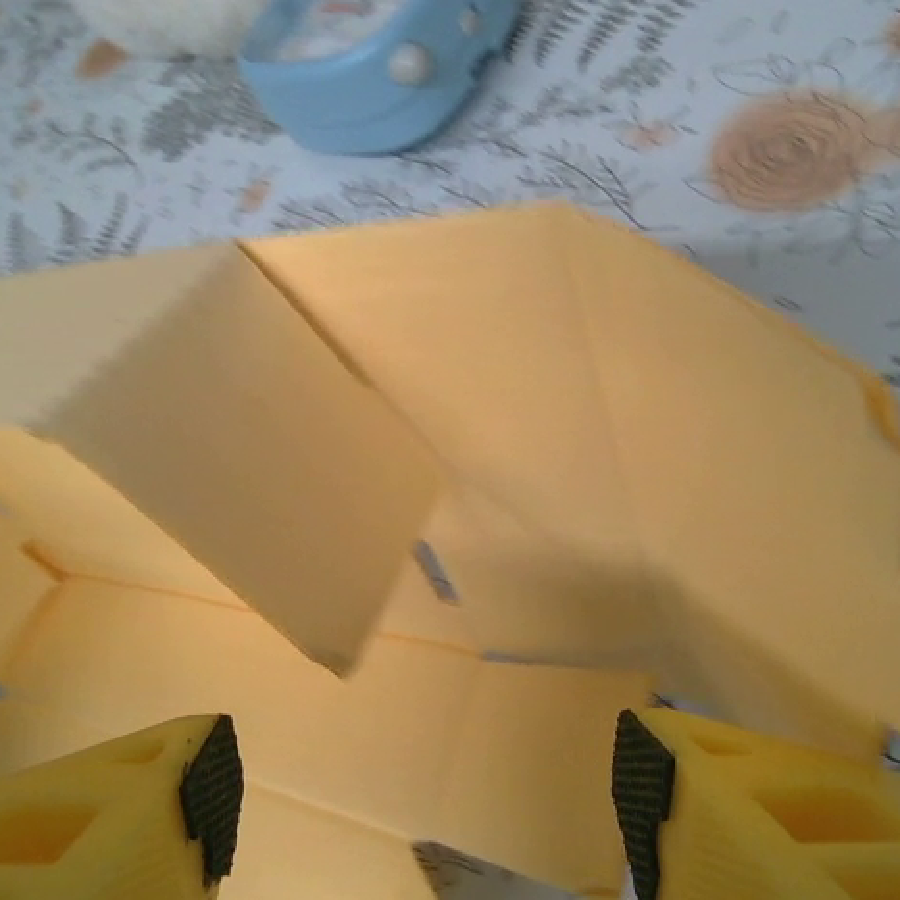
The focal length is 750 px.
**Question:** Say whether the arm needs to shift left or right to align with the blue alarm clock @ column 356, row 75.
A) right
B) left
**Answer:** B) left

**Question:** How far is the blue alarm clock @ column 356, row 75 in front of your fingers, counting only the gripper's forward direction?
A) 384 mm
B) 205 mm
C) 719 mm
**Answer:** B) 205 mm

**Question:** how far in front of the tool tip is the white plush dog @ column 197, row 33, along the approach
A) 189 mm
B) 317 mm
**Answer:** B) 317 mm

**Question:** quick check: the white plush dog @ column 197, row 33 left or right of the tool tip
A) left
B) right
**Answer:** A) left

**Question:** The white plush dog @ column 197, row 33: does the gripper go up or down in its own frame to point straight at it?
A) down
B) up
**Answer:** B) up

